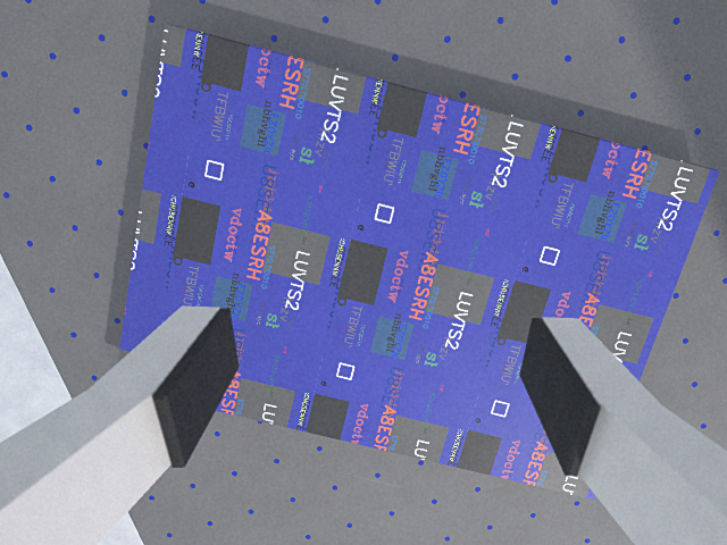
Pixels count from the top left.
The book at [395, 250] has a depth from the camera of 7 in.
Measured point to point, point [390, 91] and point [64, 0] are 6 in apart.
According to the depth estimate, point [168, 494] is 8 in from the camera.
